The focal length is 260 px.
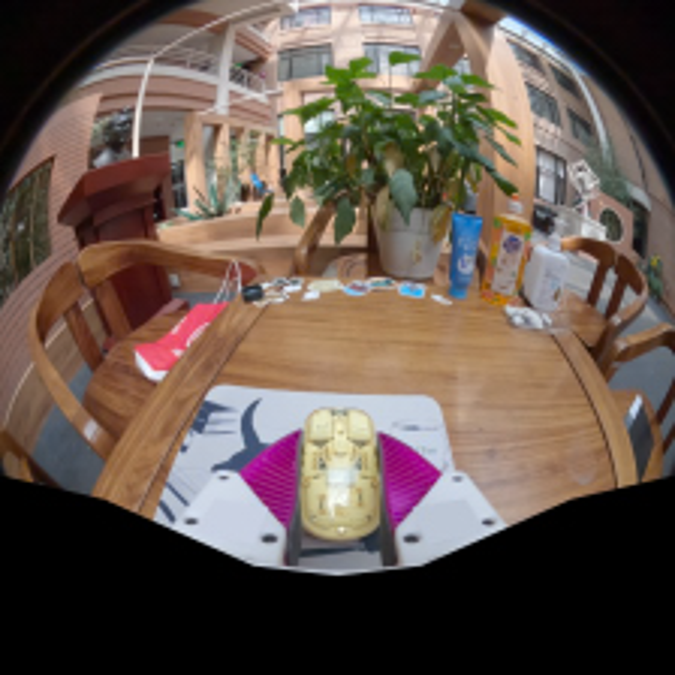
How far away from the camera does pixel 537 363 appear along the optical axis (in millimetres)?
305

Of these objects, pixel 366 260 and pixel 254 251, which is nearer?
pixel 366 260

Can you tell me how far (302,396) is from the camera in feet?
0.925

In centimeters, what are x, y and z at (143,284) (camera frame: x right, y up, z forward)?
(-114.7, 30.6, 121.2)

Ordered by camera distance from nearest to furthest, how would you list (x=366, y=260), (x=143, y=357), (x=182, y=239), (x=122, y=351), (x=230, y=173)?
1. (x=143, y=357)
2. (x=122, y=351)
3. (x=366, y=260)
4. (x=182, y=239)
5. (x=230, y=173)

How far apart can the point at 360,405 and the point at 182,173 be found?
265.72 inches

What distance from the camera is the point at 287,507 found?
0.268 feet

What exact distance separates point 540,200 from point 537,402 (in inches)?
273.29

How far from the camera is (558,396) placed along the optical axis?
0.816ft

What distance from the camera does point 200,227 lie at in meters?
1.954

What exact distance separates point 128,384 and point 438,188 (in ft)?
3.649

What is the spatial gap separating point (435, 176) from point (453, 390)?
29.60 inches

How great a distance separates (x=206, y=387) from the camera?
291 millimetres

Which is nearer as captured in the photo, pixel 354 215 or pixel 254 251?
pixel 354 215

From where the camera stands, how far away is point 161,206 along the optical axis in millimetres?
3934

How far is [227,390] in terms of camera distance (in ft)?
0.945

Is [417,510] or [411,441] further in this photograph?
[411,441]

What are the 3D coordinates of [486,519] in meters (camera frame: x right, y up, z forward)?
(0.052, -0.064, 0.063)

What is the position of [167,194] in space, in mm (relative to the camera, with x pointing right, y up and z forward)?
(-3533, 2947, 3962)

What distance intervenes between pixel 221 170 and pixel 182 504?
253.12 inches

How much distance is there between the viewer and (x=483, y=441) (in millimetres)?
220

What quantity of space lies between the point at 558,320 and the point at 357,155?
72.6 centimetres

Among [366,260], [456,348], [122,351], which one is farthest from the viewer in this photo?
[366,260]
